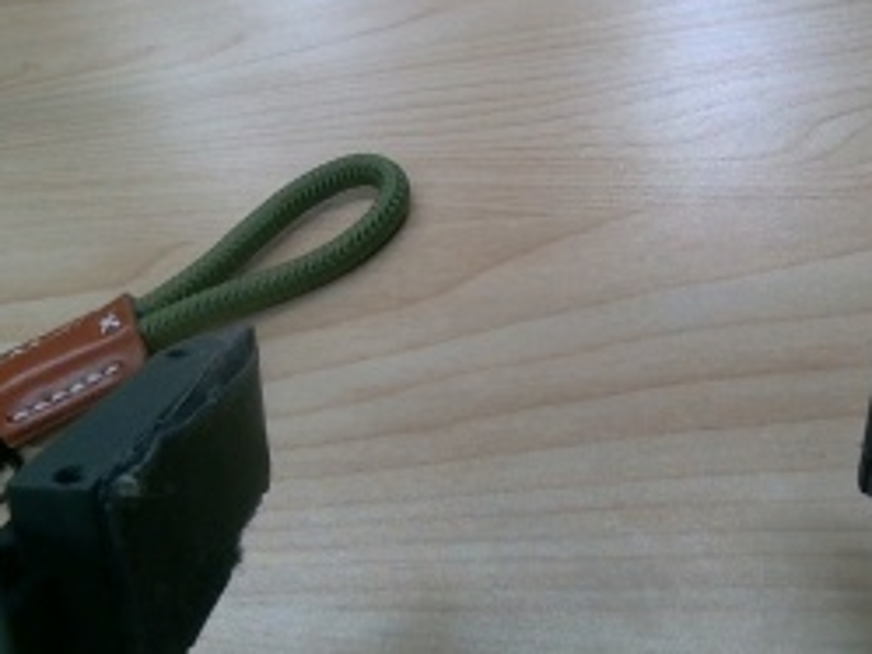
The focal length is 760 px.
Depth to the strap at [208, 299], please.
The depth is 159 mm.
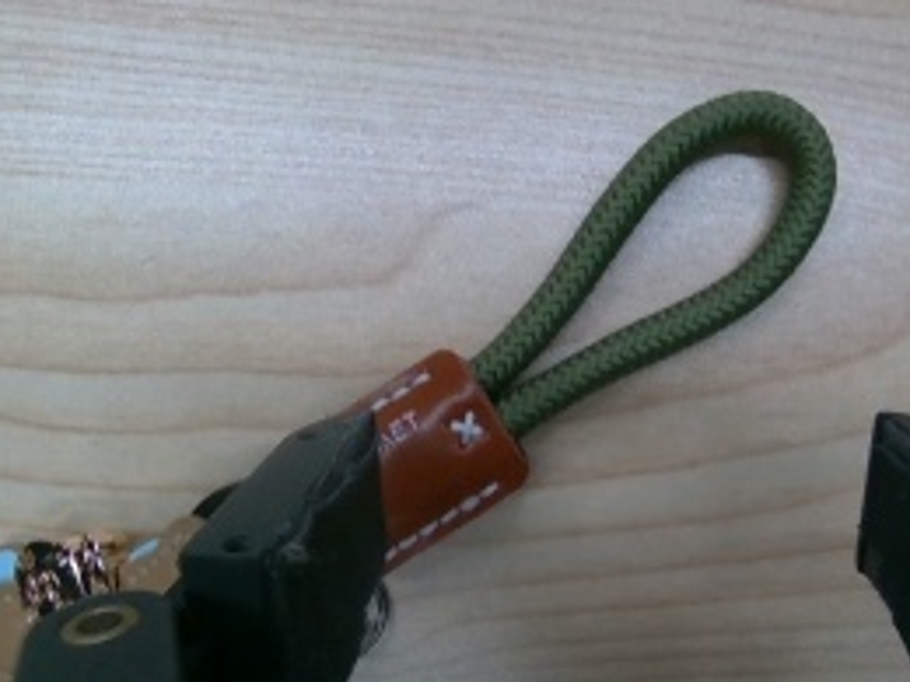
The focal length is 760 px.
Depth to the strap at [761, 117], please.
The depth is 115 mm.
